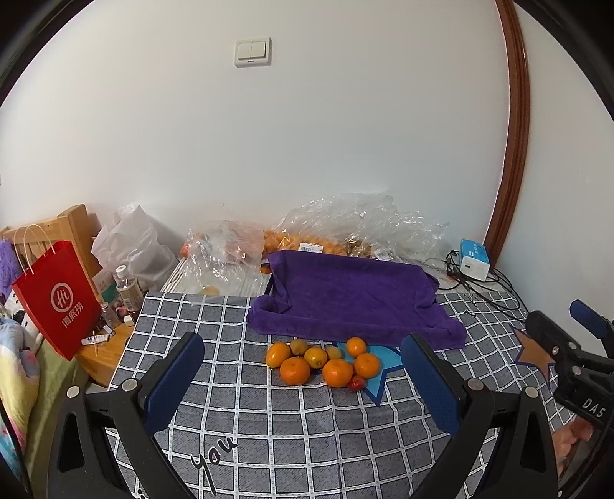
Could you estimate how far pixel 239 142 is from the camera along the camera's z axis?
52.0 cm

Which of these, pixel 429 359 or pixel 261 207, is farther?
pixel 261 207

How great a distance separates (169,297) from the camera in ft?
1.298

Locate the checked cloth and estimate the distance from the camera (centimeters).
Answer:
(292, 434), 23.1 centimeters

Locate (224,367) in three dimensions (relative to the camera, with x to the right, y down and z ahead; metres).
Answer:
(-0.116, 0.148, 0.309)

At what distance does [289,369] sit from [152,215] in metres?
0.627

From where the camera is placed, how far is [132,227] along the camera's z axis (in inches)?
18.45

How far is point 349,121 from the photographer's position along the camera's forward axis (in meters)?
0.495

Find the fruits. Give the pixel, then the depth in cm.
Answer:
(322,363), 30.9 cm

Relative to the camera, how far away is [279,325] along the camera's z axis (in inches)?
14.28

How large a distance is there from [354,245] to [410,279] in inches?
6.35

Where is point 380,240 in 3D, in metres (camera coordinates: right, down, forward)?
(0.193, -0.065, 0.566)

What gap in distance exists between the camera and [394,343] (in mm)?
354

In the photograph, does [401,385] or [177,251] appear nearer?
[401,385]

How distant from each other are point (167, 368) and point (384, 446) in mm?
279

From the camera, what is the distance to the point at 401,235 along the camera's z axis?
1.860 feet

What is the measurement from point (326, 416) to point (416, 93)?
0.715 m

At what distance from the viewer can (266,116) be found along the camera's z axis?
48.7 centimetres

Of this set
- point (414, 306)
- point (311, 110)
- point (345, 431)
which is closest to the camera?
point (345, 431)
